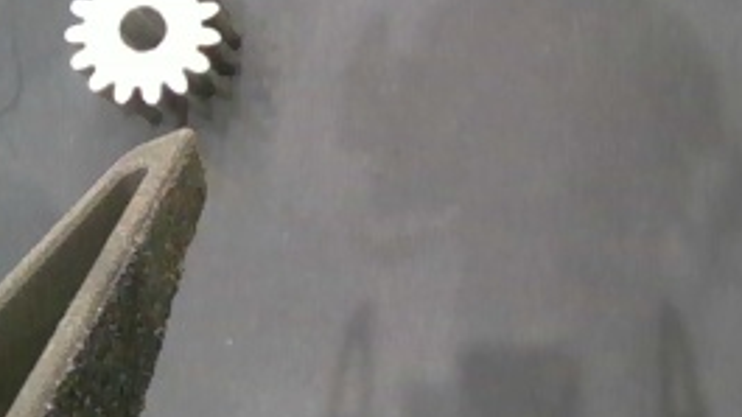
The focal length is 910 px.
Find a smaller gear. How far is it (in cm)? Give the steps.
Pixel: (155, 48)
Edges: (72, 41), (207, 22)
Span in pixels = sqrt((207 - 72)^2 + (41 - 22)^2) = 136 px
Actual span ≈ 4.5 cm
Distance from the camera = focal length * actual span / span in pixels = 910 * 4.5 / 136 = 30.1 cm
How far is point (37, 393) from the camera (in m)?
0.08
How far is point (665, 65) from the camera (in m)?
0.32
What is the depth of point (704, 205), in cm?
31.5
